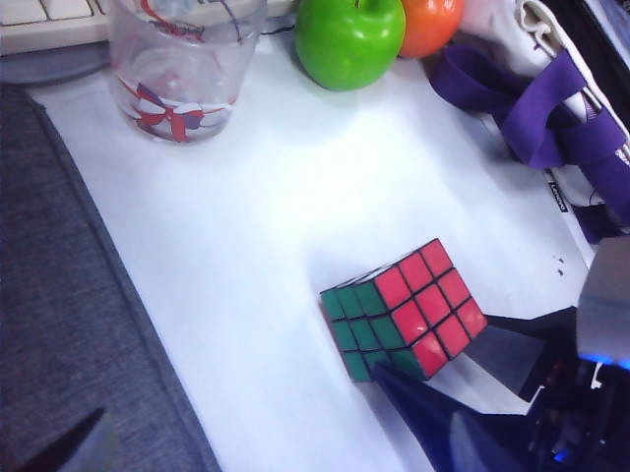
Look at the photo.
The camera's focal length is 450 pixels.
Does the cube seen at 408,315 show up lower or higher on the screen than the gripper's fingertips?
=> Higher
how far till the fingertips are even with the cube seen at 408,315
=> Approx. 5 in
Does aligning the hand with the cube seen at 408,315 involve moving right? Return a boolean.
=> True
